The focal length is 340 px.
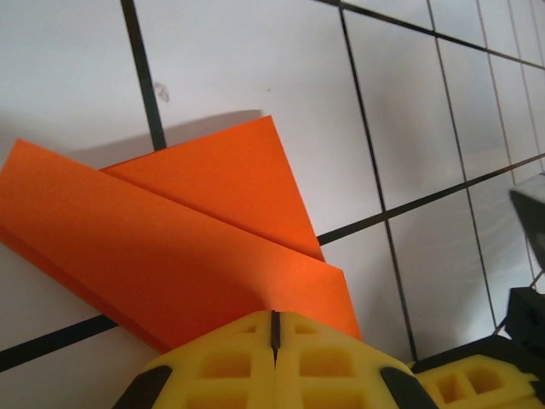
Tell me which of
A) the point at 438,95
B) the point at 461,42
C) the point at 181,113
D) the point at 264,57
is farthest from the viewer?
the point at 461,42

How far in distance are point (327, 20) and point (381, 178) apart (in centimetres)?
7.5

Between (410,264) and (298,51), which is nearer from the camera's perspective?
(298,51)

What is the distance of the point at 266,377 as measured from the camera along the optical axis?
0.06 meters

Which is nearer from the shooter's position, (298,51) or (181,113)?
(181,113)

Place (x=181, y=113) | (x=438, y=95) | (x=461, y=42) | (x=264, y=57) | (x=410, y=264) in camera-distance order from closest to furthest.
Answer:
(x=181, y=113), (x=264, y=57), (x=410, y=264), (x=438, y=95), (x=461, y=42)

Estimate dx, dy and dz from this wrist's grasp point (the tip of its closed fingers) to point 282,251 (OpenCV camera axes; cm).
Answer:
(0.2, -2.0, 1.1)

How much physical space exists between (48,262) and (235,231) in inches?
1.76

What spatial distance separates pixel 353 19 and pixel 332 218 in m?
0.10

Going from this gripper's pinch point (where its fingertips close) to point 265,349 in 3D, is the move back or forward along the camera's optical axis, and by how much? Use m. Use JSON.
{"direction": "back", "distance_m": 0.023}

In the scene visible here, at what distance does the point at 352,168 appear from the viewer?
0.477 feet

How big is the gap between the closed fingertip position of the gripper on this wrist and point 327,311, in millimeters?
29

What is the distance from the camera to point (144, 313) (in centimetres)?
7.9

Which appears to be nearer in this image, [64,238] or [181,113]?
[64,238]

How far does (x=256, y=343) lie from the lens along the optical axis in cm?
7.3

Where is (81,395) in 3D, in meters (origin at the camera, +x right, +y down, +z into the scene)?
(-0.042, 0.042, 0.074)

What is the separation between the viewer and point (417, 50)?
0.20 meters

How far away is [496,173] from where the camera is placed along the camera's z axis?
0.851 ft

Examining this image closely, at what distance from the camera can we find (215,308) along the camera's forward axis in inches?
3.51

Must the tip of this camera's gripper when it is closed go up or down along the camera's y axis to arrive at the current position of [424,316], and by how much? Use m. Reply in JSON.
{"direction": "down", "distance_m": 0.021}

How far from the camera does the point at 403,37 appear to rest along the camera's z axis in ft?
0.62

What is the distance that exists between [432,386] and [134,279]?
0.11m

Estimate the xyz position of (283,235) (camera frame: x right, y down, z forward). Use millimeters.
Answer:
(4, 9, 110)

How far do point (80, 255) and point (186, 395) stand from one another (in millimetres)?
37

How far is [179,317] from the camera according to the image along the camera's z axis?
0.274 feet

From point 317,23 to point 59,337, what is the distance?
5.63 inches

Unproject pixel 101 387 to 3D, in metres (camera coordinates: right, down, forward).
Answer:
(-0.039, 0.042, 0.077)
